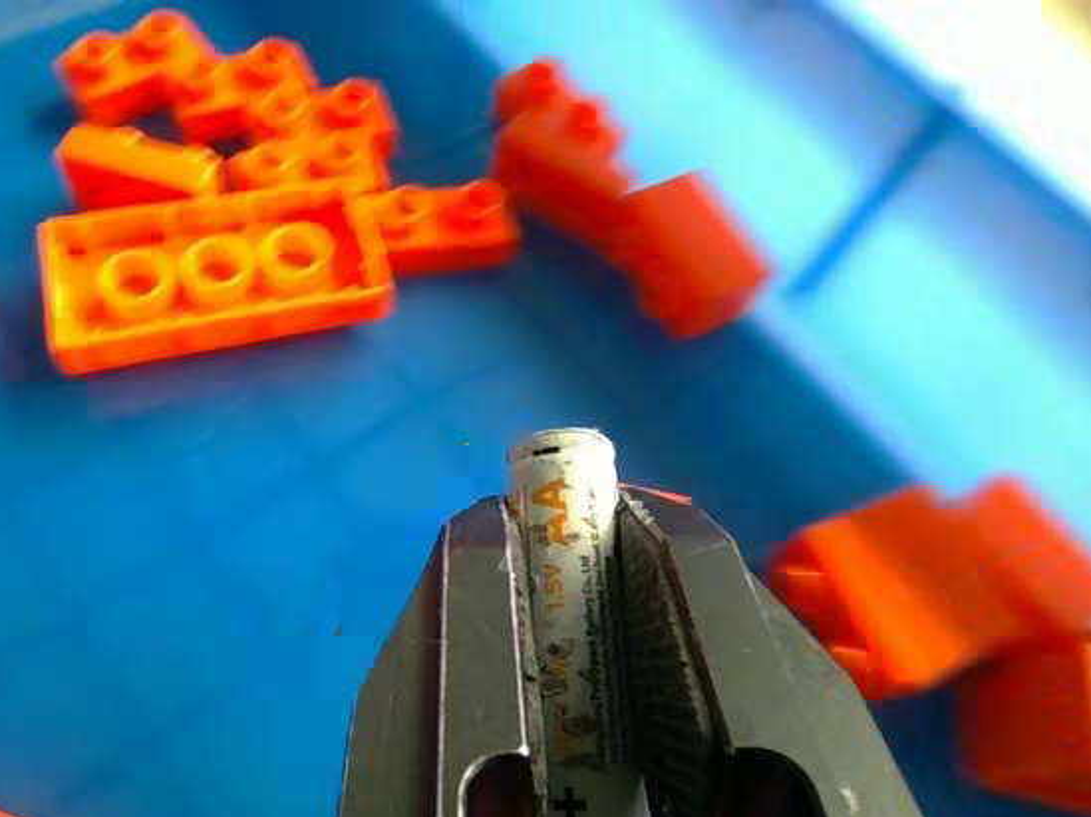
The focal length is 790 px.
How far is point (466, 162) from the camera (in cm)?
18.5
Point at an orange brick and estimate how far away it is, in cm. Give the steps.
Location: (148, 283)
Endpoints: (46, 300), (380, 240)
Span in pixels = sqrt((380 - 46)^2 + (300 - 240)^2) = 339 px
Actual span ≈ 6.4 cm
Depth = focal length * actual span / span in pixels = 790 * 6.4 / 339 = 14.9 cm
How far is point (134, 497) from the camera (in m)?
0.142
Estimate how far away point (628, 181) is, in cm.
16.9
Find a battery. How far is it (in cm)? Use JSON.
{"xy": [563, 486], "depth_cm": 9.0}
